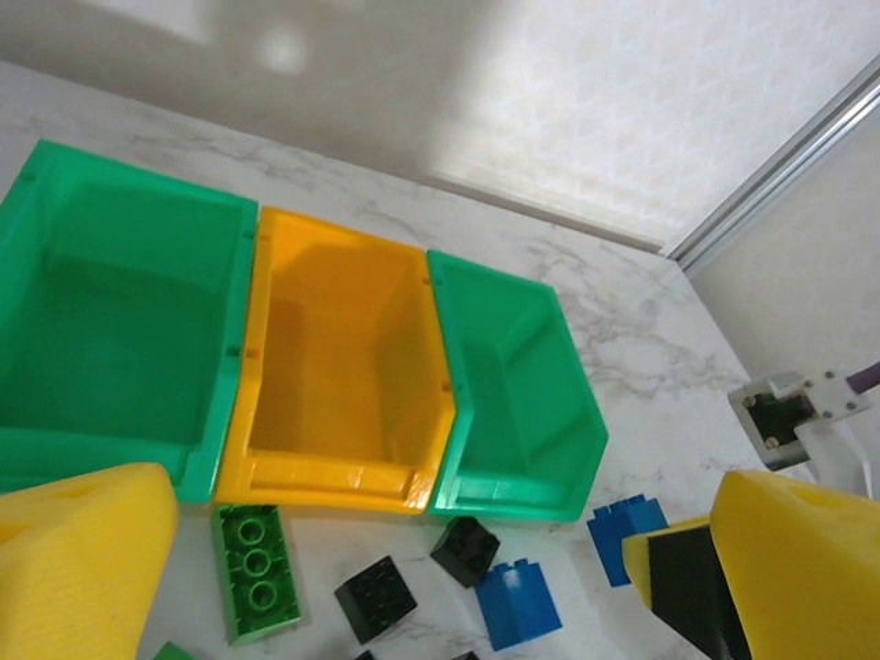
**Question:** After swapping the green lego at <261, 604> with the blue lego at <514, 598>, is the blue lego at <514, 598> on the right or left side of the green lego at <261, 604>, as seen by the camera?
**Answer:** left

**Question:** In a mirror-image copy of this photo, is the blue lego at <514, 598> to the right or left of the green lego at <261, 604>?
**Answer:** left

